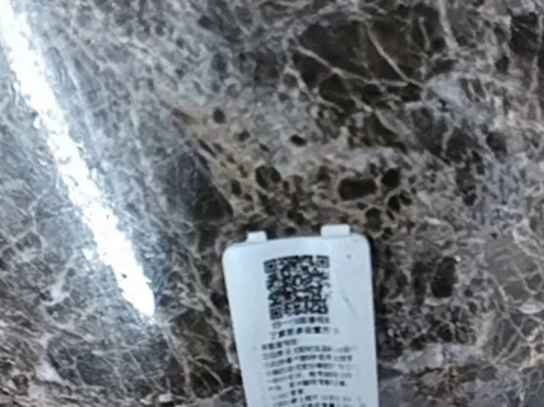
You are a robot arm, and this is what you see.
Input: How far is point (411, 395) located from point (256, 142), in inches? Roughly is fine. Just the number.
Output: 2
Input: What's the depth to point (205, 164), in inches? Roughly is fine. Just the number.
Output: 3
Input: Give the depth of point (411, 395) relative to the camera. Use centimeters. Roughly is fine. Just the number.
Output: 9
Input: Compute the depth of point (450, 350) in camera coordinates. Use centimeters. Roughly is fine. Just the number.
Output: 9
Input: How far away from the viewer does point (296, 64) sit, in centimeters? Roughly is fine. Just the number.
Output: 7
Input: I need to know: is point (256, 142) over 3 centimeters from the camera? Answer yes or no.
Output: yes
